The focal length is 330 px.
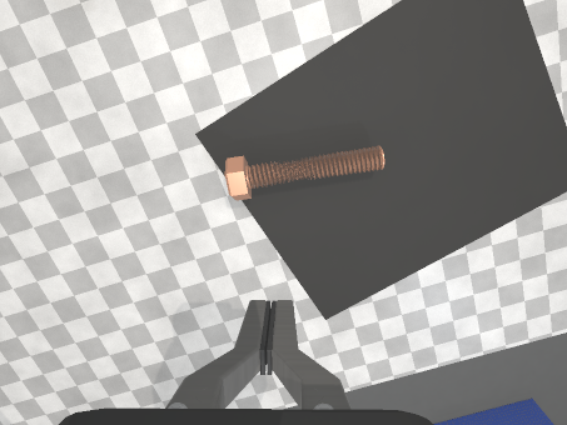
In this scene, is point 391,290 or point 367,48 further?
point 391,290

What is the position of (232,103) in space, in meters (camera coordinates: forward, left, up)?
(0.259, 0.041, 0.089)

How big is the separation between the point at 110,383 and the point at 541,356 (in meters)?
1.83

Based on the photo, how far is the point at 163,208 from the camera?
29.0cm

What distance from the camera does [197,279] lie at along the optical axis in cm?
31.5

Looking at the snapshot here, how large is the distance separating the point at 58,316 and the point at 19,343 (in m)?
0.05

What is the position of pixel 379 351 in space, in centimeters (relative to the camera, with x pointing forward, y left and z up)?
(34.8, -10.1, -14.4)

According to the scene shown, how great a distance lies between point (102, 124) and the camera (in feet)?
0.87

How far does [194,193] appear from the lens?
0.28 m

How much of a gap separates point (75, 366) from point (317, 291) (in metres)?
0.26

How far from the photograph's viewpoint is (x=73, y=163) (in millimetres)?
275

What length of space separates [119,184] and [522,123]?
1.134 ft

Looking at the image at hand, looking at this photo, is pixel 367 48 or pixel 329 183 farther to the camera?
pixel 329 183

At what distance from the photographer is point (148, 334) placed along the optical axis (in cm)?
33.6

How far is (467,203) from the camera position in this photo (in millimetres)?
289

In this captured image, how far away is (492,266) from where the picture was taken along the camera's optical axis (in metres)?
0.31

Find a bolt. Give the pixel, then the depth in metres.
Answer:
(302, 169), 0.255 metres
